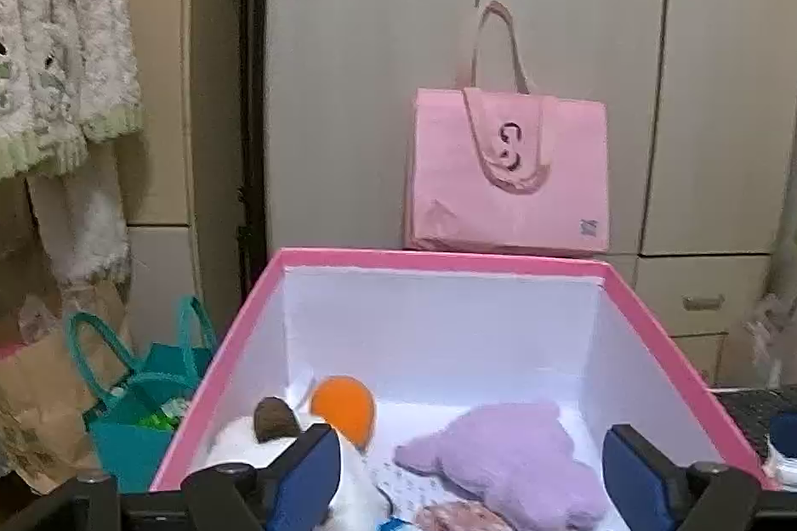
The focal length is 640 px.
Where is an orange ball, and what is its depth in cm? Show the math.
Pixel: (340, 402)
Edge pixels: (319, 384), (373, 425)
Size in the image = √((373 − 319)² + (425 − 384)²) = 68 px
Real size ≈ 3.9 cm
Distance = focal length × real size / size in the image = 640 × 3.9 / 68 = 36.7 cm
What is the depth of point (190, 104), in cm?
105.8
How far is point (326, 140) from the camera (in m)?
1.01
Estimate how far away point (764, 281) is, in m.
1.30
